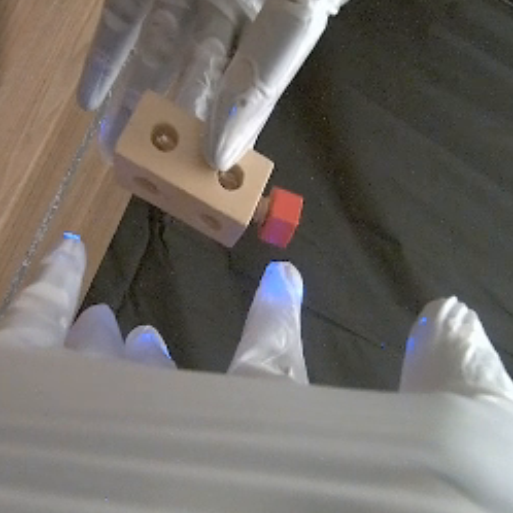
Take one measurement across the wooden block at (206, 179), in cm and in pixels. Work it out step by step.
Real span ≈ 6.5 cm
Endpoints: (121, 129), (254, 208)
Span in pixels = √((254 − 121)² + (208 − 129)²) = 155 px
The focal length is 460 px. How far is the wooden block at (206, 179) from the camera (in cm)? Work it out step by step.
Distance from the camera = focal length × real span / span in pixels = 460 × 6.5 / 155 = 19.3 cm
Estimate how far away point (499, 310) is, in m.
0.797
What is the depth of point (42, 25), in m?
0.301
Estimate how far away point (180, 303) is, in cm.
70.7
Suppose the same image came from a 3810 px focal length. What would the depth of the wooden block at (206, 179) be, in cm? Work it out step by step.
Distance from the camera = focal length × real span / span in pixels = 3810 × 6.5 / 155 = 159.8 cm
